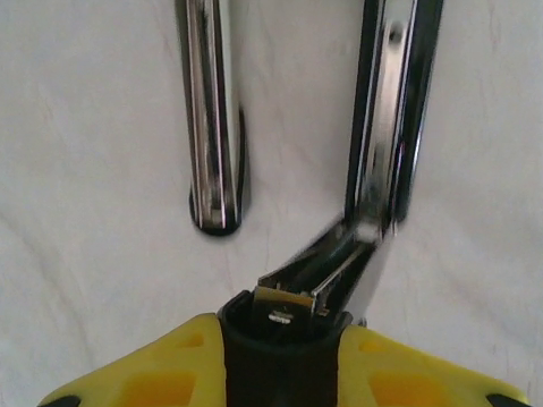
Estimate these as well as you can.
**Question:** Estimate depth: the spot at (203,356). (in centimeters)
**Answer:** Looks like 7.6 centimeters.

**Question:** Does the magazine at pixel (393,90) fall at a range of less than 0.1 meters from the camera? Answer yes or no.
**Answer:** No.

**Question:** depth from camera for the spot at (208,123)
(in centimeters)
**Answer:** 21.3 centimeters.

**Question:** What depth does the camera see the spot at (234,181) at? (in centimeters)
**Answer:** Close to 22.1 centimeters.

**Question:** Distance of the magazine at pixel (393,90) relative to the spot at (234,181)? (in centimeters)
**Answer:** Roughly 8.7 centimeters in a straight line.

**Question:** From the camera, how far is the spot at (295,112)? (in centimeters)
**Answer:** That's 23.1 centimeters.

